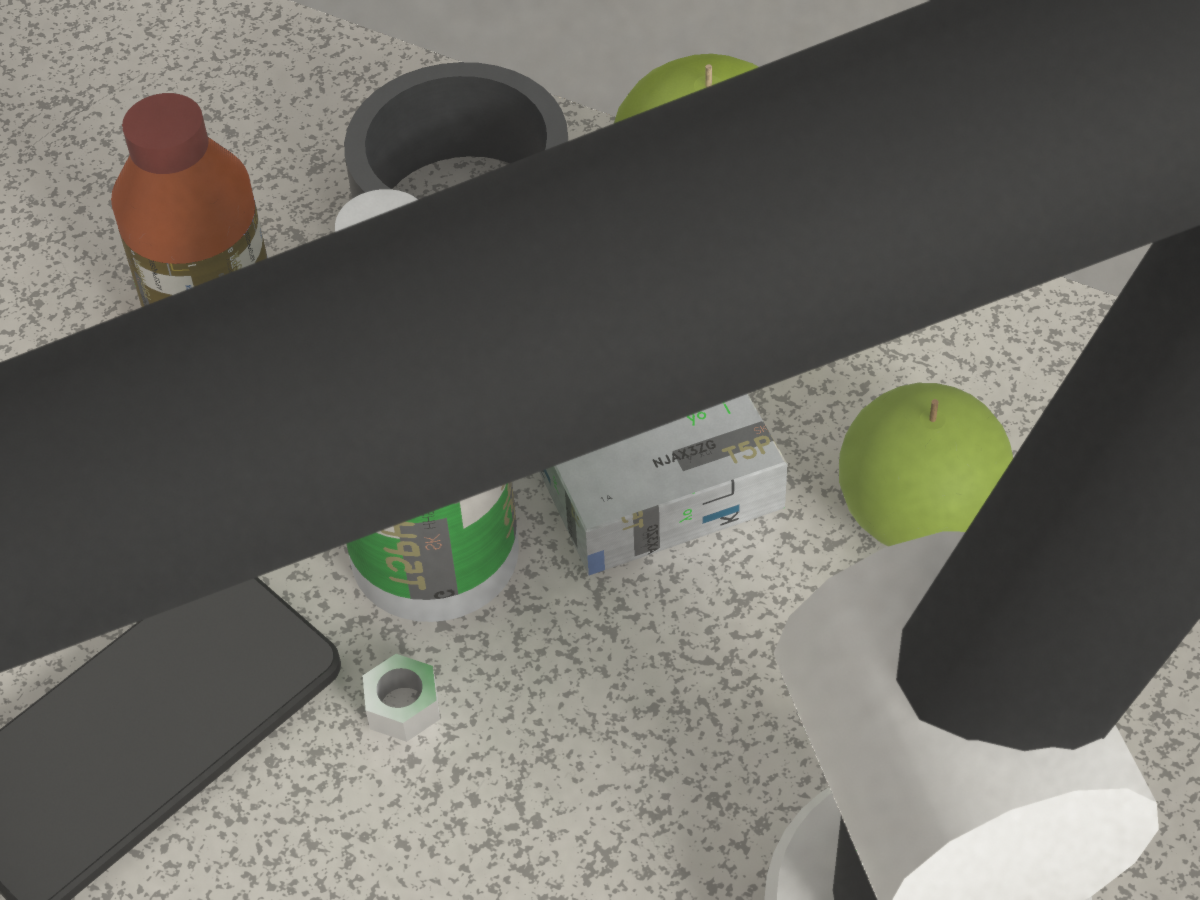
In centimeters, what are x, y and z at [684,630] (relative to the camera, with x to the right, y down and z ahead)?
(3.2, 6.7, 82.5)

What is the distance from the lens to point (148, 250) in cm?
84.5

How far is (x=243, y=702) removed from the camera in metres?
0.802

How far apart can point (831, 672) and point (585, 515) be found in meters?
0.214

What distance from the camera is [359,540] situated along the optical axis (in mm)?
805

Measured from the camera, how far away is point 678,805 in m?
0.780

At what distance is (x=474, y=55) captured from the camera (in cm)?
192.8

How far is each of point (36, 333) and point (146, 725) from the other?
20.9 cm

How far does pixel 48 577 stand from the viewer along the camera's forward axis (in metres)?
0.446

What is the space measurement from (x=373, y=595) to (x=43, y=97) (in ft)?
1.082

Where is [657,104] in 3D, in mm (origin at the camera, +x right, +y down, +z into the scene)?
(23, -140, 893)

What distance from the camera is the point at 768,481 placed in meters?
0.838

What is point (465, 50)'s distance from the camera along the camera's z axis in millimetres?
1932

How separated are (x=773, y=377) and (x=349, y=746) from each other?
1.285ft

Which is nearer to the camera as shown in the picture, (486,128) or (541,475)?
(541,475)

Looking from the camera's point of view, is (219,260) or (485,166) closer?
(219,260)

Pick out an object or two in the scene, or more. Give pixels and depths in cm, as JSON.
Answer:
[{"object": "nut", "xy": [395, 679], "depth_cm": 80.8}]

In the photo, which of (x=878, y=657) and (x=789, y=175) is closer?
(x=789, y=175)
